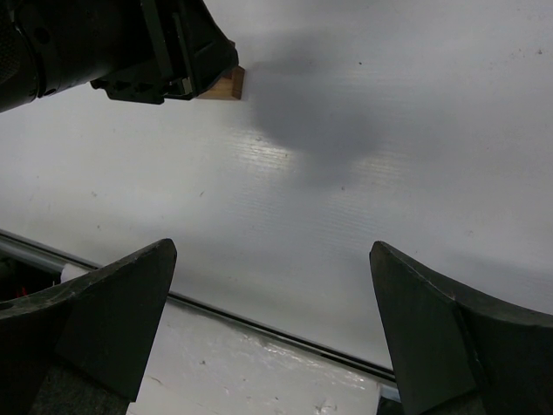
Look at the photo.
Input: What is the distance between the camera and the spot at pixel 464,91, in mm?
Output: 243
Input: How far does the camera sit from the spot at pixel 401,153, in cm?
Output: 26.3
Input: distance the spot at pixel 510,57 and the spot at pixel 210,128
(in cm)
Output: 25.5
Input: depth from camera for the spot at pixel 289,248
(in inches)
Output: 12.1
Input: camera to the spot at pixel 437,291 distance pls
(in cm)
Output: 8.8
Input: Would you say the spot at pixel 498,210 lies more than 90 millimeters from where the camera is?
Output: yes
